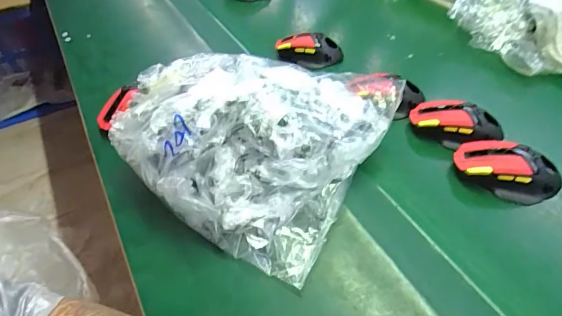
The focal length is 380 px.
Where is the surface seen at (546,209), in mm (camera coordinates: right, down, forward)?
(298, 57, 424)

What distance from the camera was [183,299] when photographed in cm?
41.8

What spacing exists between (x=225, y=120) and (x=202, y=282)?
19.0 cm

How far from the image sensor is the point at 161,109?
0.44m

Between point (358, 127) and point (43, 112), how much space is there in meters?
1.64

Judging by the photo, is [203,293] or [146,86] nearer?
[203,293]

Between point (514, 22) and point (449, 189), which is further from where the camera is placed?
point (514, 22)

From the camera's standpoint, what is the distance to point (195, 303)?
41.2cm

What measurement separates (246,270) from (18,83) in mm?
1919

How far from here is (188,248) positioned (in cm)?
43.6

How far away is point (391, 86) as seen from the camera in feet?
1.60

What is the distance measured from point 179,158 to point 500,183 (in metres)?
0.37

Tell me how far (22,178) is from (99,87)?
1.09m

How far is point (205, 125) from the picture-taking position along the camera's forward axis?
1.392ft

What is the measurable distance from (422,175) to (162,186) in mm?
320

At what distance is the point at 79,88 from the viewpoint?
0.70 metres

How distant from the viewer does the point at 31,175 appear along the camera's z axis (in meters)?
1.49

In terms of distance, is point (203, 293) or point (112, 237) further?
point (112, 237)

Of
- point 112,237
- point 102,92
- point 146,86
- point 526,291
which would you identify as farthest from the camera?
point 112,237

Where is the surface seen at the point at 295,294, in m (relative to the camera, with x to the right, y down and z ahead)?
(0.015, 0.142, 0.394)

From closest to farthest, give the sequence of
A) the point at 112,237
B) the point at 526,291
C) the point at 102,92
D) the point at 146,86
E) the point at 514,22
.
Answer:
the point at 526,291
the point at 146,86
the point at 514,22
the point at 102,92
the point at 112,237

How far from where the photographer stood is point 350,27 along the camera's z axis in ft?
3.43

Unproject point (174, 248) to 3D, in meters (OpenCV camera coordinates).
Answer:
(-0.124, 0.105, 0.442)
